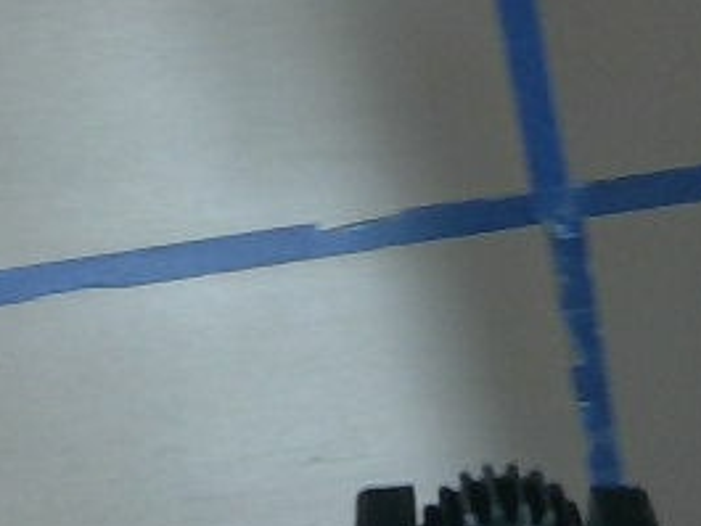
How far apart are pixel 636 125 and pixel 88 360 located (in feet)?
0.53

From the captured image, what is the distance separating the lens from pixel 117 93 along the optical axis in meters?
0.31

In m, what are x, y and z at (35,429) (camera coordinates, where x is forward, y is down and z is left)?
(0.353, 0.046, 0.087)

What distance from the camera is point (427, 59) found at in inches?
12.01

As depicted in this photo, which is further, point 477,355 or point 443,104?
point 477,355

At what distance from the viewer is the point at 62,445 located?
0.35 metres

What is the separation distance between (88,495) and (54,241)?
7.7 centimetres

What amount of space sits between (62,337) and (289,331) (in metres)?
0.06

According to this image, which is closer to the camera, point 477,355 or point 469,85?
point 469,85

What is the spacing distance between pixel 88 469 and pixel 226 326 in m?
0.06

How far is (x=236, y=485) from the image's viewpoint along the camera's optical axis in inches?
14.04

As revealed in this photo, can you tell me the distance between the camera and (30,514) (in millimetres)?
364

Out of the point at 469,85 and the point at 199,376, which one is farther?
the point at 199,376

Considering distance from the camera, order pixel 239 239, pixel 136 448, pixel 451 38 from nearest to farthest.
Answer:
pixel 451 38 → pixel 239 239 → pixel 136 448

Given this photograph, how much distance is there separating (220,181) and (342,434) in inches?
3.17

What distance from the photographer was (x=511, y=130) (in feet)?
1.02

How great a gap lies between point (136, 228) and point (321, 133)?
5.6cm

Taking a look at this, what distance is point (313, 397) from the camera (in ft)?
1.13

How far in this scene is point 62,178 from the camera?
1.060ft

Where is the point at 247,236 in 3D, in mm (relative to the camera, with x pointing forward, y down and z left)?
(327, -7, 27)

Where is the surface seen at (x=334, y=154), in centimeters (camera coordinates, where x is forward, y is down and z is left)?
(31.7, -2.8, 0.4)

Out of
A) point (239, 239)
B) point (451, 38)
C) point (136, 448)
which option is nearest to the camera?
point (451, 38)

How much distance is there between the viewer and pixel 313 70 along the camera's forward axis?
1.010 feet
